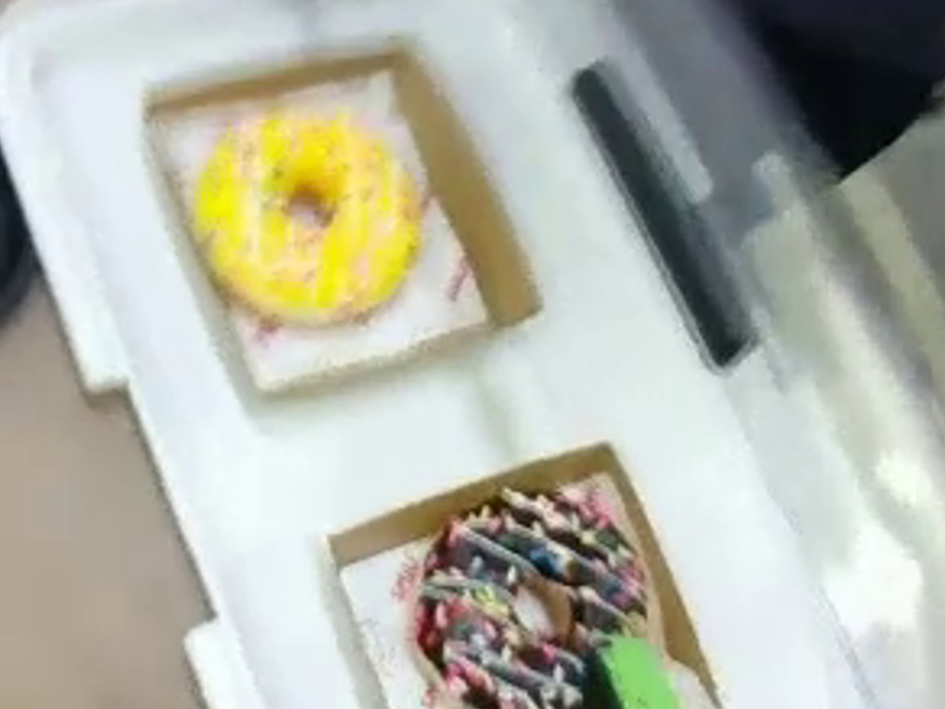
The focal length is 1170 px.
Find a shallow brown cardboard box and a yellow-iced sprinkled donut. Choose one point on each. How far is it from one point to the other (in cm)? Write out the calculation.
Shallow brown cardboard box: pixel (419, 519), depth ≈ 44.2 cm
Yellow-iced sprinkled donut: pixel (305, 202), depth ≈ 48.4 cm
Difference across the image ≈ 13.2 cm
Depth difference = 48.4 − 44.2 = 4.2 cm
Distance = √(difference across the image² + depth difference²) = √(13.2² + 4.2²) = 13.9 cm
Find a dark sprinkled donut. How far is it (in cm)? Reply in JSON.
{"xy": [548, 548], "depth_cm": 43.1}
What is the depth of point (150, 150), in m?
0.498
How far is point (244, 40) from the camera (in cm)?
53.4
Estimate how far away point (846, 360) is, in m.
0.328
